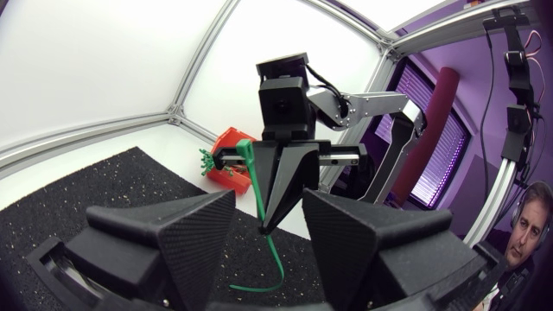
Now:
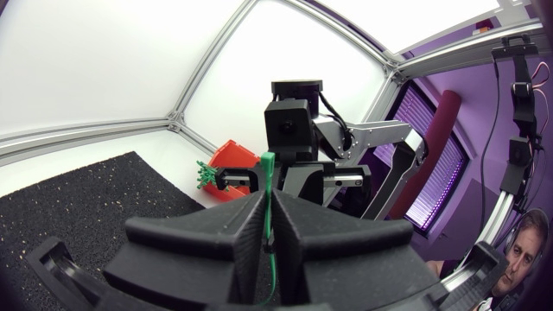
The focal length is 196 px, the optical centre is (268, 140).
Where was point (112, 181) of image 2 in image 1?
[118, 177]
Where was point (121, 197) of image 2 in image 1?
[127, 191]
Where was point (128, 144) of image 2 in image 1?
[130, 140]
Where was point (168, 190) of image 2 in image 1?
[174, 180]
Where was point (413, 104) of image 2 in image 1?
[411, 82]
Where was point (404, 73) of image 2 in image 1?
[399, 50]
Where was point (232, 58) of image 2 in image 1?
[226, 47]
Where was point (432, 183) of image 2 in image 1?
[435, 160]
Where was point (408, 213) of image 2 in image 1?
[413, 192]
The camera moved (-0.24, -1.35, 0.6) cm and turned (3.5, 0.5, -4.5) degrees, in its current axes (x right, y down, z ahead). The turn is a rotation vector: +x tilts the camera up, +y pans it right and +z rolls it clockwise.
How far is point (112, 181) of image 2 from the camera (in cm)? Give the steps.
In image 1: (118, 177)
Lens distortion: too large to triangulate
Estimated depth ≈ 29.4 cm
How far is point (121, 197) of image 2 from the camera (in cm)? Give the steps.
In image 1: (127, 191)
Lens distortion: too large to triangulate
Estimated depth ≈ 28.1 cm
